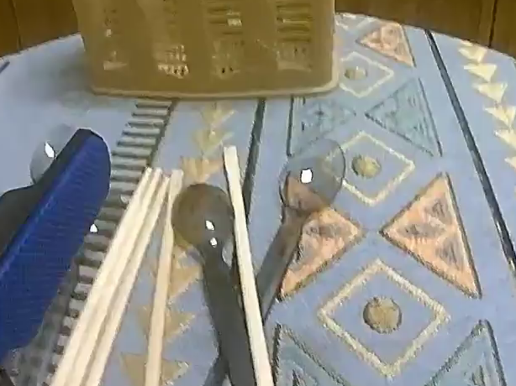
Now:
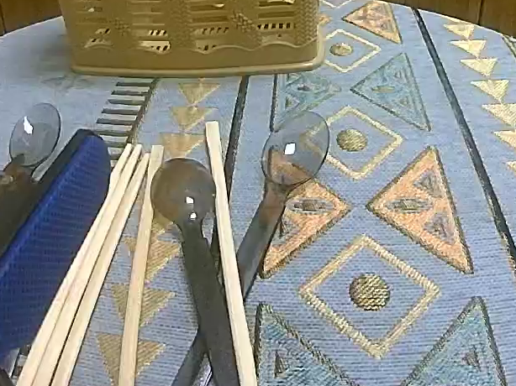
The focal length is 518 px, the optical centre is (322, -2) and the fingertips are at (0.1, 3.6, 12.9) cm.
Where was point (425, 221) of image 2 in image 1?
[436, 246]
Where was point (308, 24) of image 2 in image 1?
[324, 50]
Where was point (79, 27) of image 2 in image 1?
[97, 48]
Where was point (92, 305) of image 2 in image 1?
[116, 325]
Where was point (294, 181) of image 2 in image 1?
[311, 207]
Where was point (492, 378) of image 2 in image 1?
out of view
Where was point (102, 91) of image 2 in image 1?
[121, 113]
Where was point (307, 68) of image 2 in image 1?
[322, 92]
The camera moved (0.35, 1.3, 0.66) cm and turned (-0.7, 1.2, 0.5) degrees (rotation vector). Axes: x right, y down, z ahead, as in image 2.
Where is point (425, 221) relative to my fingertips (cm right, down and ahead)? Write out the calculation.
In image 1: (436, 246)
Lens distortion: too large to triangulate
Estimated depth ~ 22.0 cm
Right of the camera ~ 4.7 cm
Down from the camera ~ 10.3 cm
Offset = (right, down, depth) - fingertips = (4.7, 10.3, 22.0) - (0.1, 3.6, 12.9) = (4.6, 6.7, 9.1) cm
Is that point where the fingertips would close? no
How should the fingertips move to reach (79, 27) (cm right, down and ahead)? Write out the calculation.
In image 1: (97, 48)
Lens distortion: too large to triangulate
Estimated depth ~ 32.6 cm
Right of the camera ~ -16.6 cm
Down from the camera ~ 2.0 cm
Offset = (right, down, depth) - fingertips = (-16.6, 2.0, 32.6) - (0.1, 3.6, 12.9) = (-16.7, -1.6, 19.7) cm
Is that point where the fingertips would close? no
